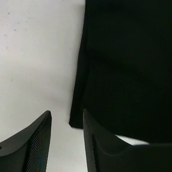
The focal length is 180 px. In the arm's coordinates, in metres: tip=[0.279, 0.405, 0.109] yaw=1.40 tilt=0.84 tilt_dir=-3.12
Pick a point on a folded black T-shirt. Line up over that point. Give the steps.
Folded black T-shirt: at (149, 62)
Going straight down, the gripper lands at: (83, 102)
Error right in the picture ≈ 0.080 m
Error up in the picture ≈ 0.048 m
Picture right, in the arm's axes = (cos(yaw), sin(yaw)) = (cos(1.40), sin(1.40)) = (0.170, 0.985)
Picture up, in the arm's axes = (-sin(yaw), cos(yaw)) = (-0.985, 0.170)
Move = error right × picture right + error up × picture up = 0.080 × (0.170, 0.985) + 0.048 × (-0.985, 0.170) = (-0.034, 0.087) m
Target = tip + move = (0.279, 0.405) + (-0.034, 0.087) = (0.245, 0.492) m
Length of the move = √((-0.034)² + 0.087²) = 0.093 m
Lined up before moving (within 0.02 m)? 0.093 ≥ 0.02, so no
